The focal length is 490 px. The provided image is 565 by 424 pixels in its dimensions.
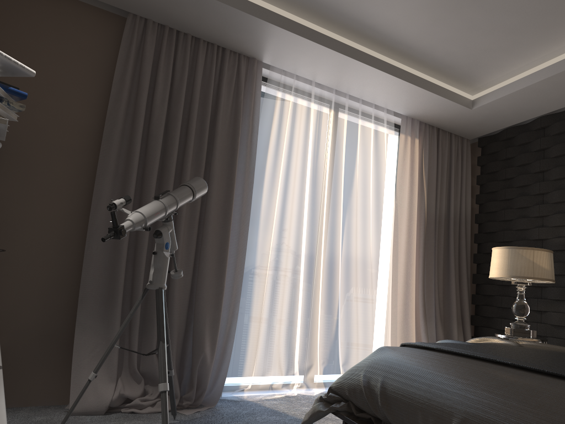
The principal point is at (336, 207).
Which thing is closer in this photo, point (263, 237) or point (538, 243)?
point (263, 237)

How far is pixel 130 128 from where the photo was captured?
3.17m

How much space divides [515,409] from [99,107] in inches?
116

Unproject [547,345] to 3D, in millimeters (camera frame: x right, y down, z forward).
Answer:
(1010, 661, 2324)

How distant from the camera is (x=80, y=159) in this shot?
3.06 m

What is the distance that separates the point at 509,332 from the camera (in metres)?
3.55

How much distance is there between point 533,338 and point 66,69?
3.61m

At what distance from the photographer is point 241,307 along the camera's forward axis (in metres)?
3.53

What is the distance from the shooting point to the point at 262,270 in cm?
361

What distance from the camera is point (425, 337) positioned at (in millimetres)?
4294

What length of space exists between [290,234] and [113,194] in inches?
52.0

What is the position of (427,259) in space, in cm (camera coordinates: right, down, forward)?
(87, 49, 457)

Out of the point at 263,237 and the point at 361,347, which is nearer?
the point at 263,237

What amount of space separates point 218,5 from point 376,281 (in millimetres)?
2557

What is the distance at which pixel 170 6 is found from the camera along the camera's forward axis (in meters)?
3.11

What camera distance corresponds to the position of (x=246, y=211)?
3.54 metres

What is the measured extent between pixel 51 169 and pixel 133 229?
1032mm

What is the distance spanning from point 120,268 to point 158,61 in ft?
4.68

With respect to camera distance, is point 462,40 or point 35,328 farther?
point 462,40

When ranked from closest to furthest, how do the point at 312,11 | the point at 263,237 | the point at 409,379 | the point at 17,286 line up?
1. the point at 409,379
2. the point at 17,286
3. the point at 312,11
4. the point at 263,237

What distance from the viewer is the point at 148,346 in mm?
2990

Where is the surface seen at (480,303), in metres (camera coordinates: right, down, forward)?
(1.39, 0.92, 4.66)

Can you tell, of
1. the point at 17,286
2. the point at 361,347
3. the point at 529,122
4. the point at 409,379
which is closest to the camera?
the point at 409,379
